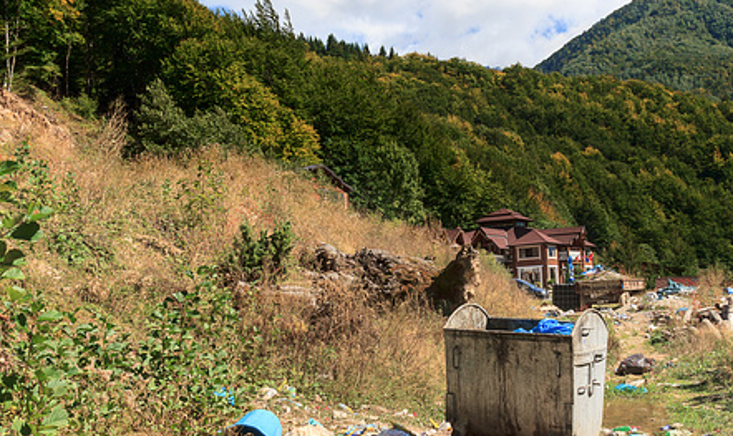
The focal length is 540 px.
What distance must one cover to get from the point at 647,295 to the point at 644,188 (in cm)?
4510

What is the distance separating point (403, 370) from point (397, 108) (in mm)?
27271

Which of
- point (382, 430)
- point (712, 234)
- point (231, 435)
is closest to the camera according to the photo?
point (231, 435)

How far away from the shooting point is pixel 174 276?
25.5ft

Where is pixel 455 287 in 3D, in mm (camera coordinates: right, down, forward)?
(1806, 1409, 10625)

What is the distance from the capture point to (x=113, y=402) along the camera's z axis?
369 cm

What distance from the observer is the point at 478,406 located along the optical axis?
5.87 m

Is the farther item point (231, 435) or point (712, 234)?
point (712, 234)

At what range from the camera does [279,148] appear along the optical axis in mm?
21459

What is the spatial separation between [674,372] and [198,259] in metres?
9.46

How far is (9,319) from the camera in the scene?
4.05 m

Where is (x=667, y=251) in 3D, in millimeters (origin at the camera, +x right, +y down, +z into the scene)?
(32883, 3597, 55387)

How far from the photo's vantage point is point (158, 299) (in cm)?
709

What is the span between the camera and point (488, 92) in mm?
76598

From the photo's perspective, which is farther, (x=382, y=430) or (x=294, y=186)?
(x=294, y=186)

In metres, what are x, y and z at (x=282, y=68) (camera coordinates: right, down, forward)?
(-3.79, -6.89, 25.69)

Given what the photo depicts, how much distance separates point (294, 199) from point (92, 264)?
5.73m

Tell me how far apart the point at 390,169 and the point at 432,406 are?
17804mm

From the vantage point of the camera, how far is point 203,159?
42.4ft

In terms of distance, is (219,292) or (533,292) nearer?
(219,292)

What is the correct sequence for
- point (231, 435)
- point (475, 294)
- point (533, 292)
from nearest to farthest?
point (231, 435) → point (475, 294) → point (533, 292)

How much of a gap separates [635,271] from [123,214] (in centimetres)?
5078

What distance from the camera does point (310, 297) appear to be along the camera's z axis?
8315 millimetres
